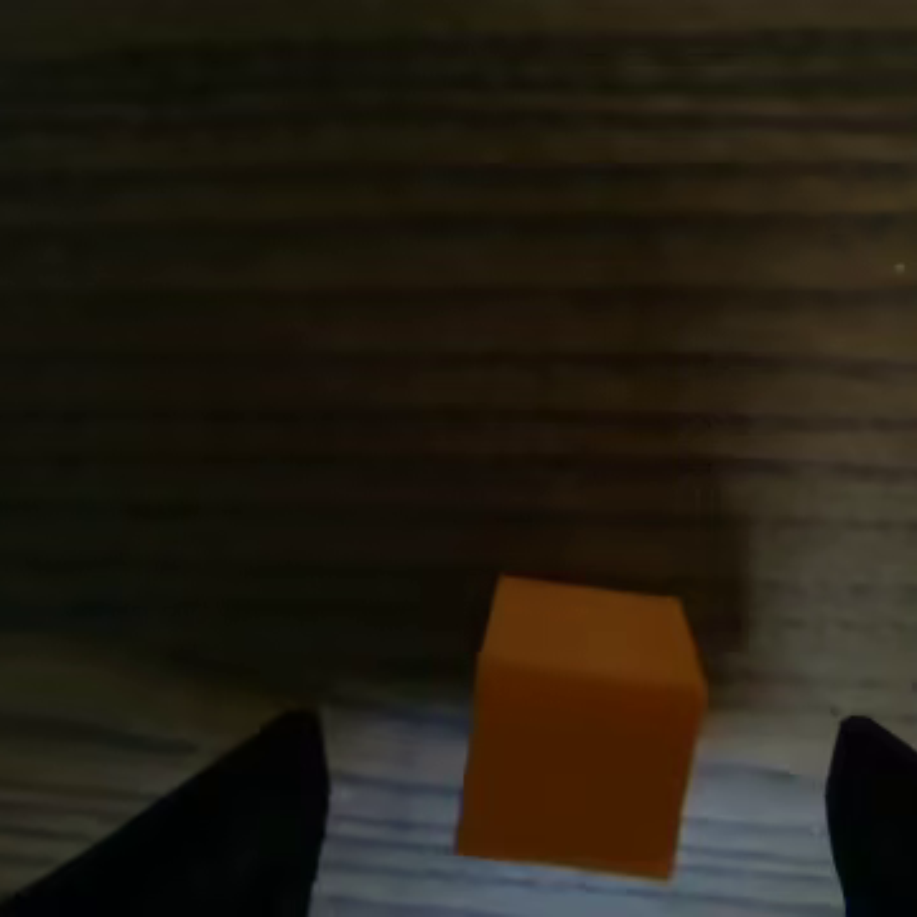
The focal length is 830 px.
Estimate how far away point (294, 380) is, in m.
0.110
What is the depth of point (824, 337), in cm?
11.0
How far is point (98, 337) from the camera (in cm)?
10.9
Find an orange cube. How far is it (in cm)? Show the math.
Location: (589, 699)
Opposite edges: (568, 863), (604, 593)
Span in pixels = √((604 - 568)² + (863 - 593)²) = 272 px
Real span ≈ 3.3 cm
Distance = focal length × real span / span in pixels = 830 × 3.3 / 272 = 10.1 cm
